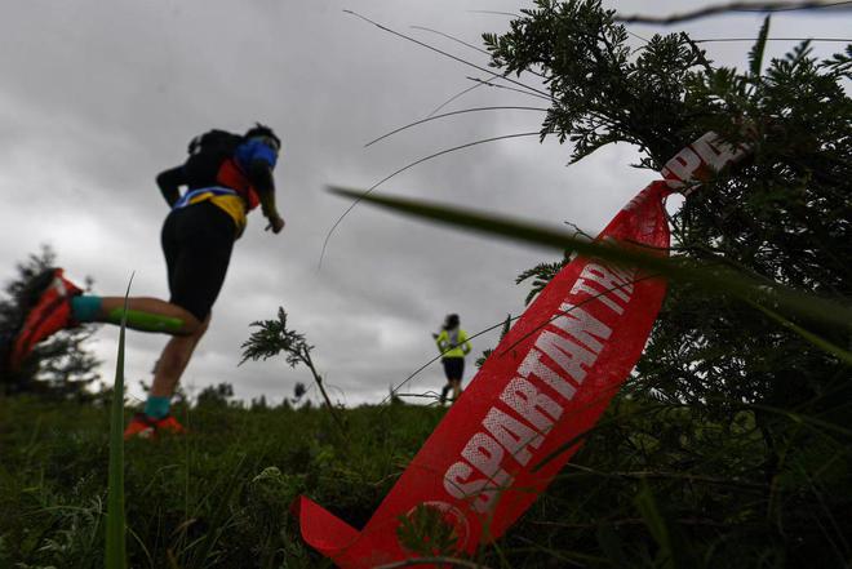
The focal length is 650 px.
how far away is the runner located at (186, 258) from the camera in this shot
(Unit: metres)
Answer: 2.601m
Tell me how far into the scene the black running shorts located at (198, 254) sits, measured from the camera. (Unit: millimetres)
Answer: 2613mm
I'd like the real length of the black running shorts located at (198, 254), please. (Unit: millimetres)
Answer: 462mm
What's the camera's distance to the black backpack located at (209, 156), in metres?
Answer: 2.845m
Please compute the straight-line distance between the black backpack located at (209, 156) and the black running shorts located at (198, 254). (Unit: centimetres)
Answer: 49.8cm
